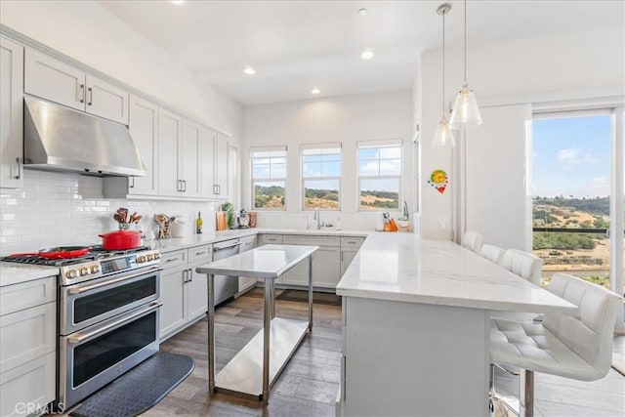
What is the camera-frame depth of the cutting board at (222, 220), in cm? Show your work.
Opposite edges: (221, 210), (222, 230)
Actual size parallel to the image plane ≈ 32.5 cm
Apparent size = √((222 − 221)² + (230 − 210)²) = 20 px
Focal length ≈ 290 px
Depth = focal length × actual size / apparent size = 290 × 32.5 / 20 = 471.2 cm
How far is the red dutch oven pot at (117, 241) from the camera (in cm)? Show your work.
Opposite edges: (101, 241), (141, 237)
Actual size parallel to the image plane ≈ 32.2 cm
Apparent size = √((141 − 101)² + (241 − 237)²) = 40 px
Depth = focal length × actual size / apparent size = 290 × 32.2 / 40 = 233.4 cm
